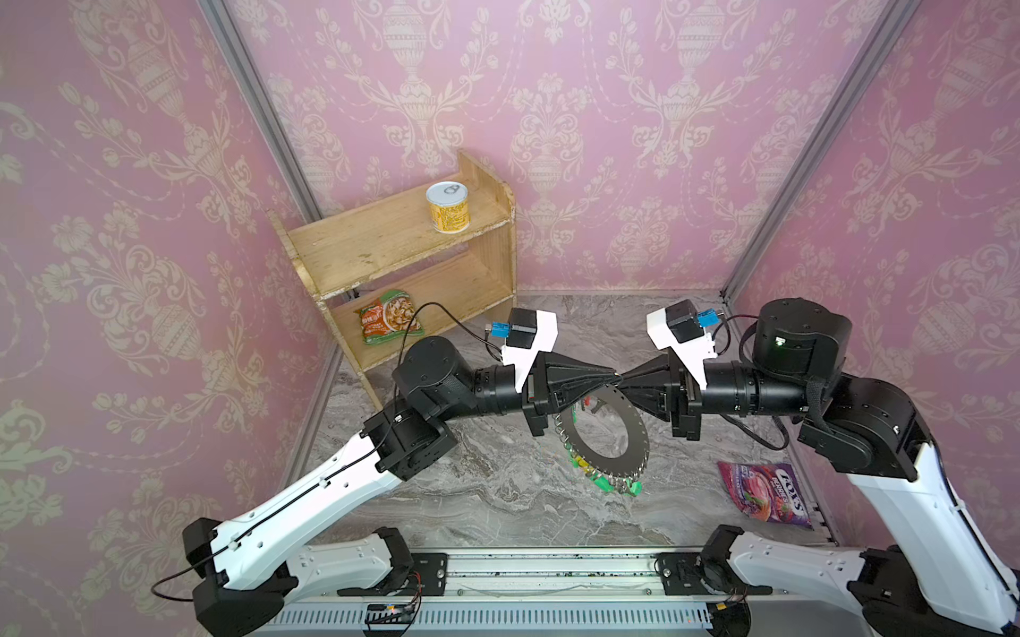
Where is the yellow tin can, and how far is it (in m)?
(449, 203), 0.704 m
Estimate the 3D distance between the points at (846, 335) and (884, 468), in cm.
12.3
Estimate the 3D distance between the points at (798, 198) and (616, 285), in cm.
50.7
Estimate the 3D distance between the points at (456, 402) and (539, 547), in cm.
51.5
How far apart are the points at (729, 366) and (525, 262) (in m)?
0.82
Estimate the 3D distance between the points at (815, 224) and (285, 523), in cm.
115.1
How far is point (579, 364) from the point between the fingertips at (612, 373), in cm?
4.0
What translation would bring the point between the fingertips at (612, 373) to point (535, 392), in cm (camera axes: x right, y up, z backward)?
-8.9, -1.5, 3.4
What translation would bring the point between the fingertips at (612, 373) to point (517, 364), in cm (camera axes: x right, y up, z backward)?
-10.7, 1.1, -0.2
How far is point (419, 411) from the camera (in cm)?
41.0
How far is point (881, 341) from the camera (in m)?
0.76
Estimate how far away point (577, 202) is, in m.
1.03
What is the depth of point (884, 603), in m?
0.43
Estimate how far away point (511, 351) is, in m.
0.39
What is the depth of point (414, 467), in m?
0.43
